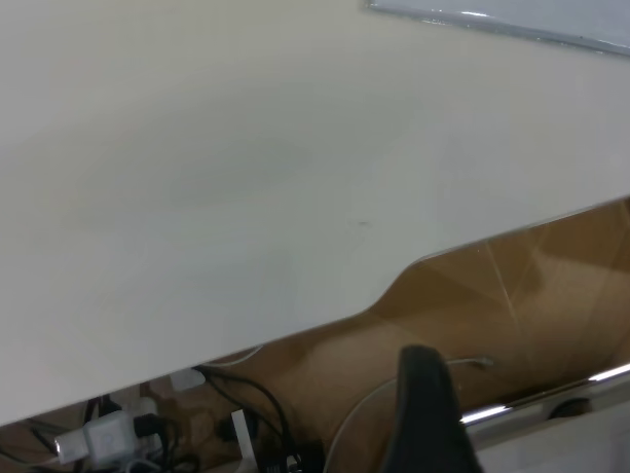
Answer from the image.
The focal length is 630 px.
depth to pixel (162, 191): 447 mm
depth to pixel (469, 294): 1173 mm
depth to pixel (27, 298): 432 mm
depth to pixel (343, 131): 457 mm
depth to pixel (165, 234): 441 mm
depth to pixel (362, 103): 461 mm
pixel (205, 332) camera distance: 428 mm
